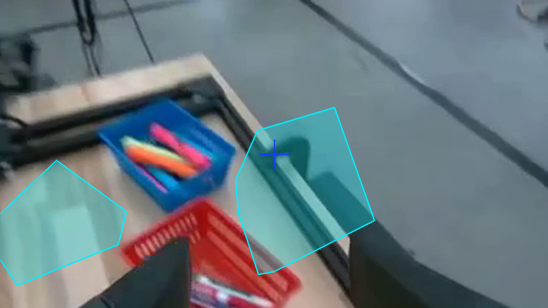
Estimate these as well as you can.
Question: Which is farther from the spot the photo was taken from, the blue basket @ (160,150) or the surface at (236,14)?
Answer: surface at (236,14)

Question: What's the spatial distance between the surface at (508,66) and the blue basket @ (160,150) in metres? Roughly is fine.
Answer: 2.4

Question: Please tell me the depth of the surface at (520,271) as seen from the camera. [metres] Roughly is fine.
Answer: 1.6

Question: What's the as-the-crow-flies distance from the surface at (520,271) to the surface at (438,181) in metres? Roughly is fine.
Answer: 0.4

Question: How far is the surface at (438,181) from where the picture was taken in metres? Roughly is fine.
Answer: 1.9

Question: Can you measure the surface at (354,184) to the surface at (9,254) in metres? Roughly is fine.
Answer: 1.5

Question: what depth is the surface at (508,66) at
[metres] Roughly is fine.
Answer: 2.6

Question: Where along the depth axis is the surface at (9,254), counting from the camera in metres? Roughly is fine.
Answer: 0.5

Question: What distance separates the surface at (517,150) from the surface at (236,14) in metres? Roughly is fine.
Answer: 1.7

